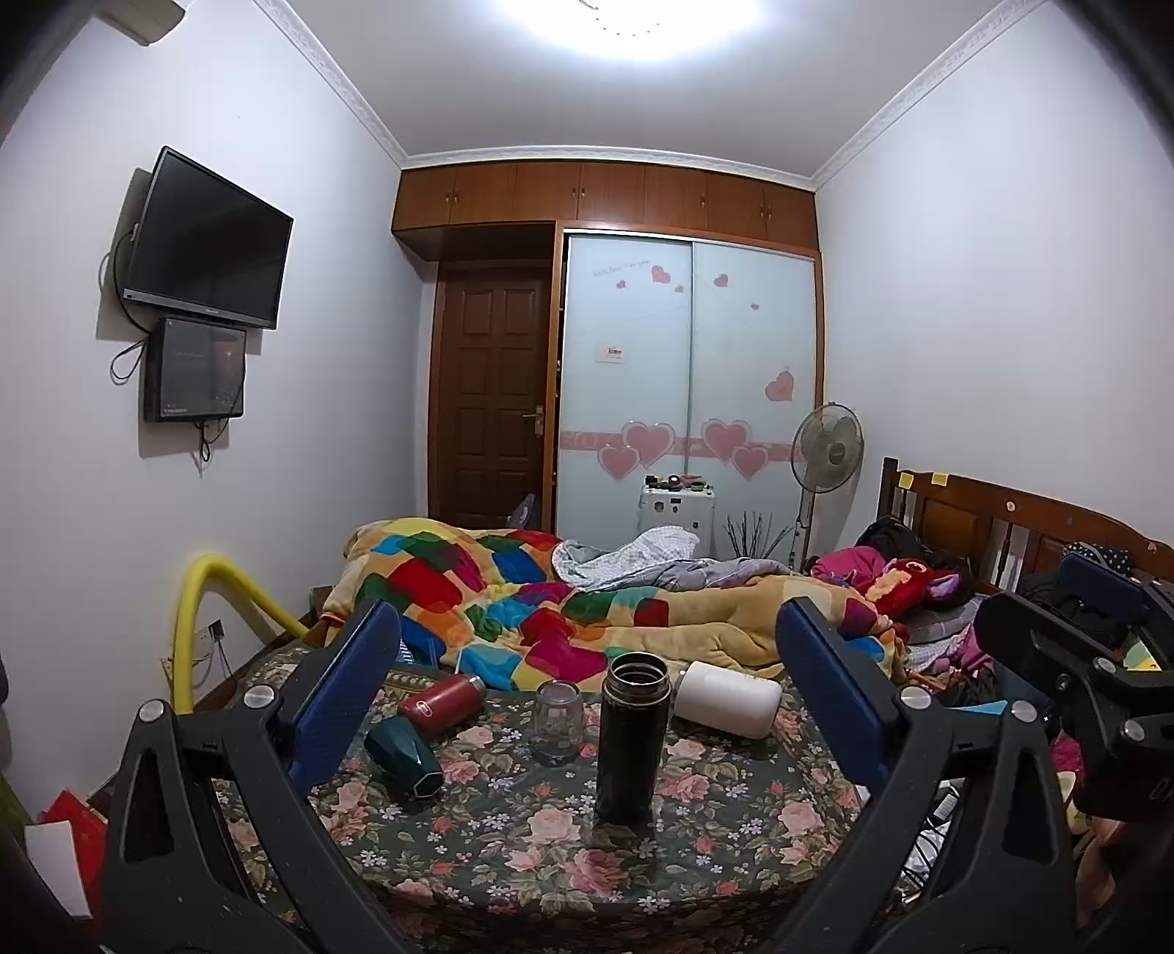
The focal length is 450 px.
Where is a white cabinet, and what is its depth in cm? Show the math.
Pixel: (679, 507)
Edges: (638, 518), (713, 522)
Size in pixels = √((713 − 638)² + (522 − 518)²) = 75 px
Physical size ≈ 37.7 cm
Depth = focal length × physical size / size in pixels = 450 × 37.7 / 75 = 226.2 cm
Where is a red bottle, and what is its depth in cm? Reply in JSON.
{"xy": [441, 703], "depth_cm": 51.4}
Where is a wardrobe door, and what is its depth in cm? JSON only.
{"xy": [612, 354], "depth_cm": 242.2}
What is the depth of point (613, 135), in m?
2.014
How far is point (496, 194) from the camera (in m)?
2.256
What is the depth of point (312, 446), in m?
1.777
